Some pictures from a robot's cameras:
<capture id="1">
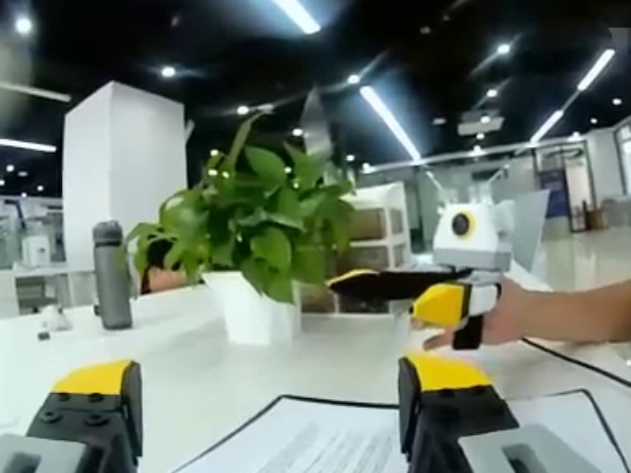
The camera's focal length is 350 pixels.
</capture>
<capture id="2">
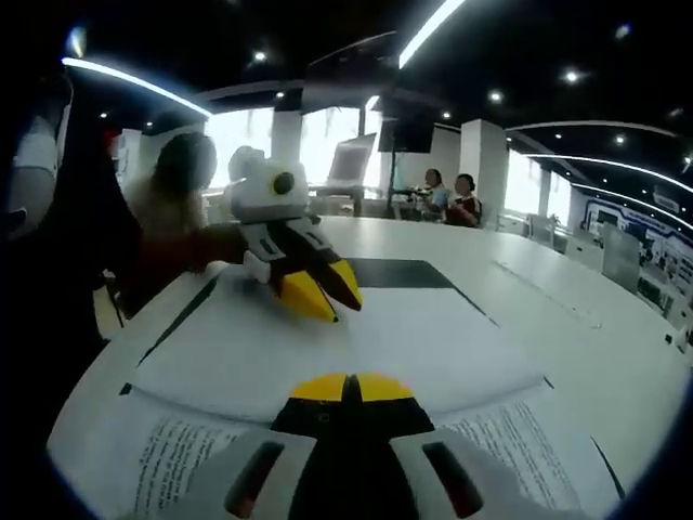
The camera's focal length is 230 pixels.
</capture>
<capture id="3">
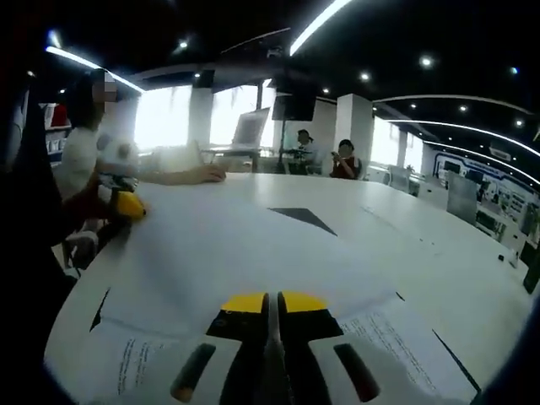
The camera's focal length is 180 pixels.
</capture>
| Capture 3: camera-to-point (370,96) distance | 3.39 metres |
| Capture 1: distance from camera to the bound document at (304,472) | 0.21 metres |
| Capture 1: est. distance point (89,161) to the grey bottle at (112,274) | 3.05 metres |
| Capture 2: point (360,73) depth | 0.69 metres |
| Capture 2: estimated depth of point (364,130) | 0.95 metres |
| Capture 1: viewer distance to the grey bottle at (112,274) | 0.62 metres |
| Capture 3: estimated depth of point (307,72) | 3.05 metres |
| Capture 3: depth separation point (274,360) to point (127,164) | 0.12 metres |
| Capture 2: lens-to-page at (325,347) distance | 0.17 metres |
